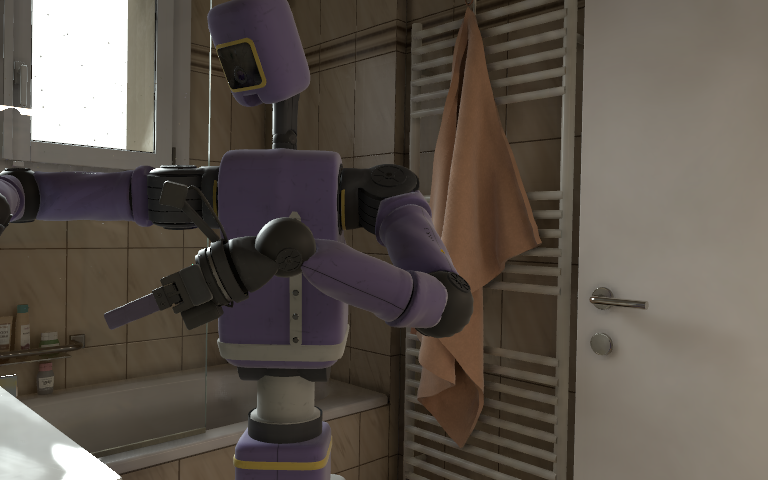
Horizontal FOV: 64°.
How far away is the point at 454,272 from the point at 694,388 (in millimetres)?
805

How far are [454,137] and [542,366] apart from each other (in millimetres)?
668

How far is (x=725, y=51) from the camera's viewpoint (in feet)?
4.12

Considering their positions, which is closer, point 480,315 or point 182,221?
point 182,221

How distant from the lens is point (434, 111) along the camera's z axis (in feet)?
6.02

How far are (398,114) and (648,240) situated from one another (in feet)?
3.11

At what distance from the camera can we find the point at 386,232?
880mm

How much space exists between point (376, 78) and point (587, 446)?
1.30 meters

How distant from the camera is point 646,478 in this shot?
1.37 meters

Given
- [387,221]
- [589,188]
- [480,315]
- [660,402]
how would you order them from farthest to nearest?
[480,315] → [589,188] → [660,402] → [387,221]

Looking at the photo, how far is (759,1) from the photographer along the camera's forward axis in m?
1.21

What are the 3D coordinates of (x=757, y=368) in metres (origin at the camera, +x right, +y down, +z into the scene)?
(0.730, 0.251, 1.214)

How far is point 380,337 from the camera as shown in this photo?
6.784 ft

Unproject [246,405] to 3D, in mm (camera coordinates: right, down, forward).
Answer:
(-519, 625, 2343)

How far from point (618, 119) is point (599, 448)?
76.2 cm

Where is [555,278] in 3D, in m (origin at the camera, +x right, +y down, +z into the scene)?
(0.457, 0.103, 1.655)

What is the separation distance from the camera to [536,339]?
1.70 meters

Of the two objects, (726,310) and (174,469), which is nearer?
(726,310)

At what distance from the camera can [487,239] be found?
168.3 cm

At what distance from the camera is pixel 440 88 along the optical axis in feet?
6.37

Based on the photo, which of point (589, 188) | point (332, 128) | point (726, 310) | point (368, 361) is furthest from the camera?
point (332, 128)

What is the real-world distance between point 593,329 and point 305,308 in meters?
0.81

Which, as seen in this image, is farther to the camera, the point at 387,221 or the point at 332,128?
the point at 332,128
